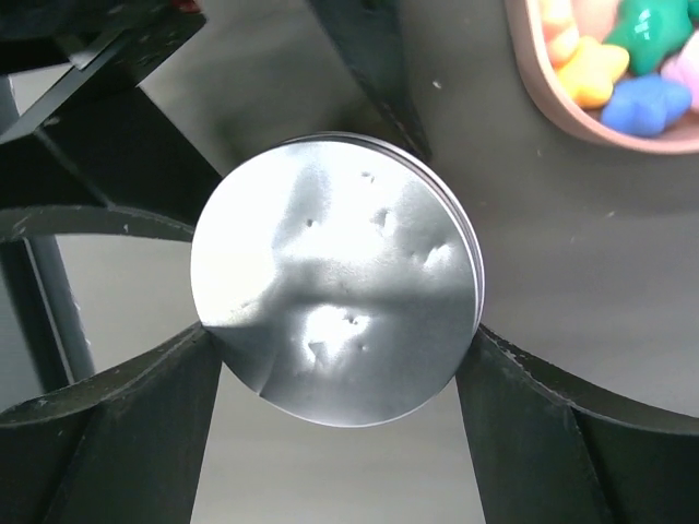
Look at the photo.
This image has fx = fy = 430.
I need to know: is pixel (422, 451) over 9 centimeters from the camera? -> yep
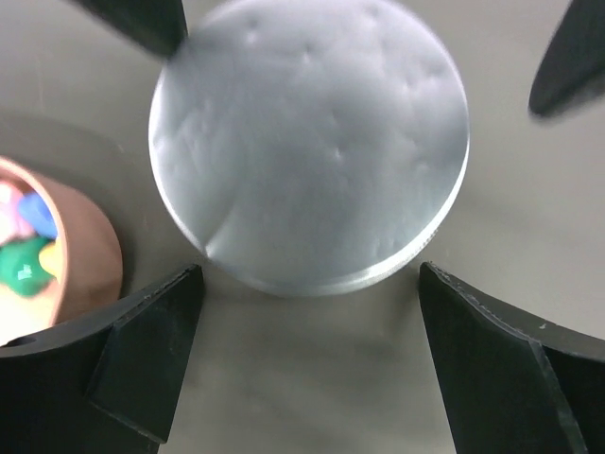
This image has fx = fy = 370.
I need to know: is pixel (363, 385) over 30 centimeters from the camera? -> nope
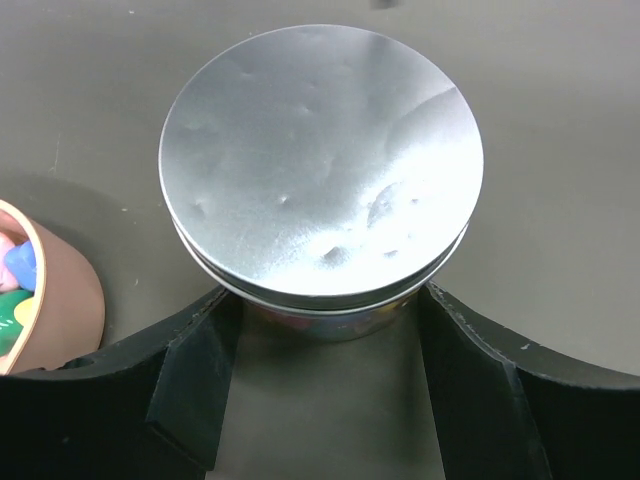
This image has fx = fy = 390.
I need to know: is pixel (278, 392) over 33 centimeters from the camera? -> nope
